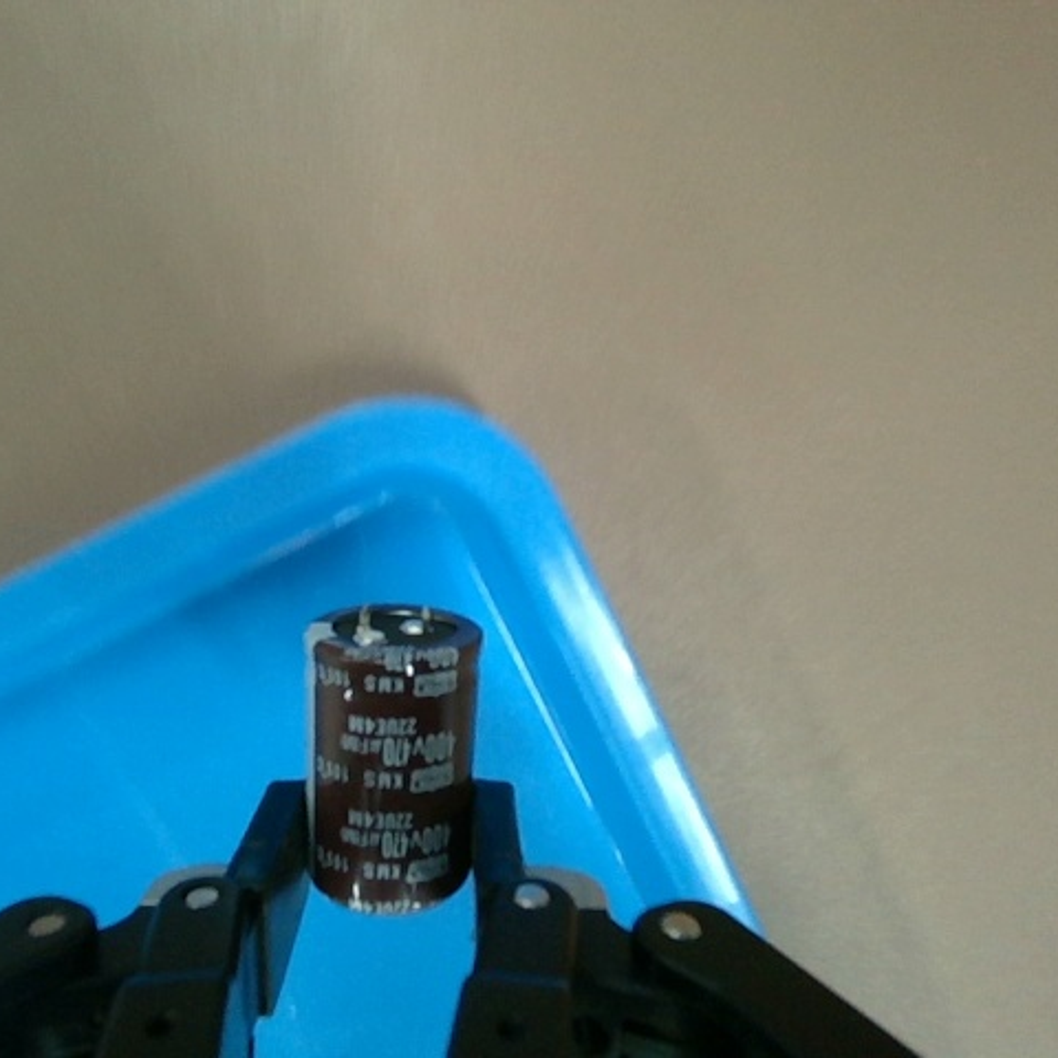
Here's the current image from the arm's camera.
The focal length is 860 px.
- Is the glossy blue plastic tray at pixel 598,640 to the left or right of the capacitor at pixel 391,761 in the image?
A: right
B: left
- A
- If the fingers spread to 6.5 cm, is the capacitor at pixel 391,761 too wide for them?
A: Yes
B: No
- B
